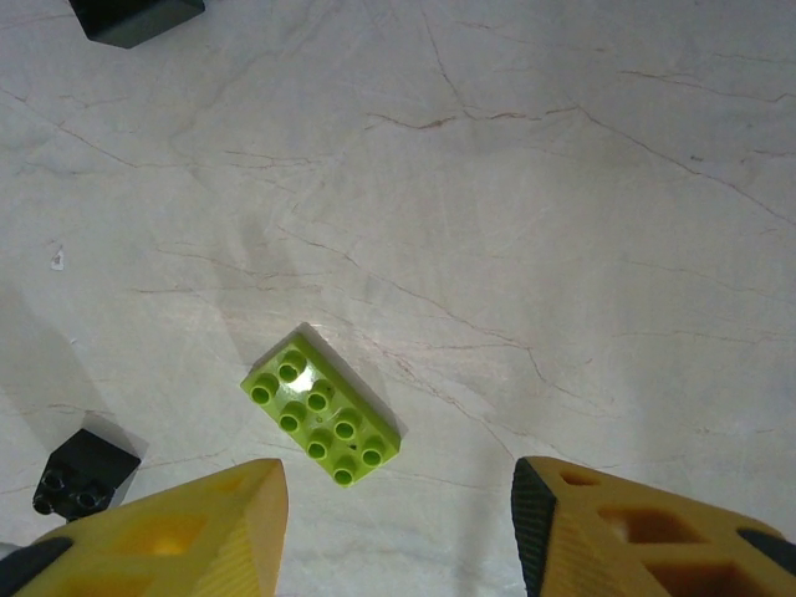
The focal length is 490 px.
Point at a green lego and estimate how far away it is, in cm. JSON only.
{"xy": [302, 392], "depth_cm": 19.5}
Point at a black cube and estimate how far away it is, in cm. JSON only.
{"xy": [83, 473], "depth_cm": 20.8}
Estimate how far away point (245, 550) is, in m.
0.069
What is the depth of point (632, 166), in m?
0.162
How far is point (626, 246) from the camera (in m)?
0.171
